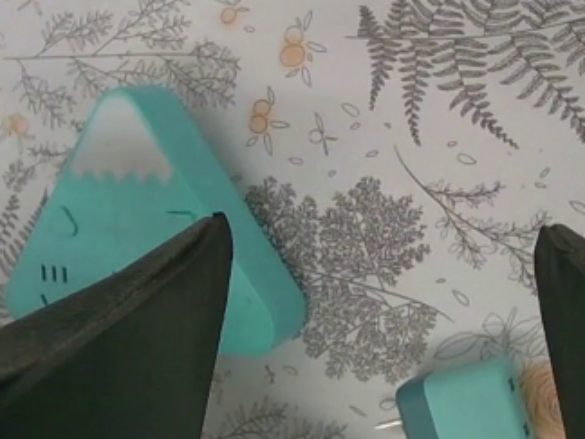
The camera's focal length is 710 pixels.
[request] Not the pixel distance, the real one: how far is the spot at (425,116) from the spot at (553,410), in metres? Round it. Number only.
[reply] 0.13
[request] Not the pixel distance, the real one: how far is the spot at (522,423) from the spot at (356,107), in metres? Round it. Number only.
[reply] 0.15
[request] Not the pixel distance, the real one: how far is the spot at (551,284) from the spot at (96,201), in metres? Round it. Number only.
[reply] 0.25
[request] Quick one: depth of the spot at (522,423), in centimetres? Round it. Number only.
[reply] 27
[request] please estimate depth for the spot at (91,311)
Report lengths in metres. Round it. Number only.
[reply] 0.10
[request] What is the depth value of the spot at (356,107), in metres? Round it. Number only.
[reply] 0.32
